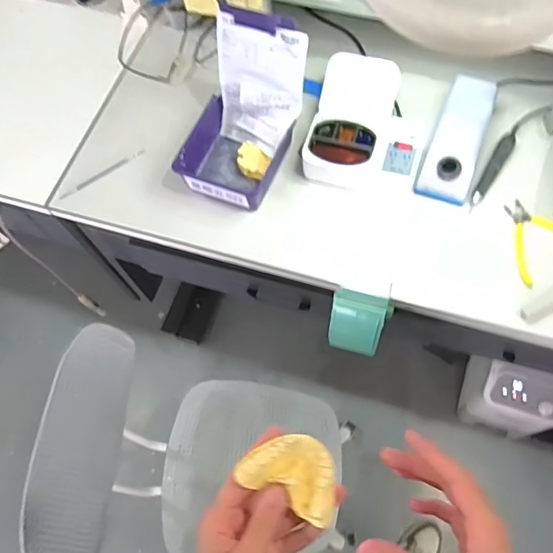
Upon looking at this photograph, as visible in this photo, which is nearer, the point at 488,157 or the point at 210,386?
the point at 488,157

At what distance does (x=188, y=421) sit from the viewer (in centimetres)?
108.7

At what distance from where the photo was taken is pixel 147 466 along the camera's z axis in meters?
1.514

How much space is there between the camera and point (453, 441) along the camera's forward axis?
154.4 cm

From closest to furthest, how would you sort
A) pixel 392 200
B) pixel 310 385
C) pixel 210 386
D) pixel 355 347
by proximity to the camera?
pixel 355 347 → pixel 392 200 → pixel 210 386 → pixel 310 385

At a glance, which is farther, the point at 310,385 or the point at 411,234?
the point at 310,385

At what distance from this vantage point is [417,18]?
1.543ft

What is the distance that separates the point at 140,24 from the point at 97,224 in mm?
421

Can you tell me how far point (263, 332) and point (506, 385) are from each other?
0.769m

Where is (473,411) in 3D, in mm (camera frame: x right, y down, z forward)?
(569, 390, 1371)

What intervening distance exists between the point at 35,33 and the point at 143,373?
987 millimetres

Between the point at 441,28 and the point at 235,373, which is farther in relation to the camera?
the point at 235,373

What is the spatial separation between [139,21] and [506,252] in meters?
0.836

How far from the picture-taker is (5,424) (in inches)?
62.88

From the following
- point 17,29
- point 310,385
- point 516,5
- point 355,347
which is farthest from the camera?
point 310,385

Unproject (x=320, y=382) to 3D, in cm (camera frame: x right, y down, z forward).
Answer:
(15.0, 35.5, 161.7)

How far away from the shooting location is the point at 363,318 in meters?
0.714

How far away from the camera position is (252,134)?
0.882 m

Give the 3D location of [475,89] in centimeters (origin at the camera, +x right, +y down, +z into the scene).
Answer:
(34.0, -31.5, 84.5)

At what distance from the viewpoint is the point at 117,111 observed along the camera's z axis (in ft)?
3.150

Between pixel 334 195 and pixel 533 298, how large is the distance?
0.365 meters

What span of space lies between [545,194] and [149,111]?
0.728 meters

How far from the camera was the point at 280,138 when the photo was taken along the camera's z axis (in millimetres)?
862
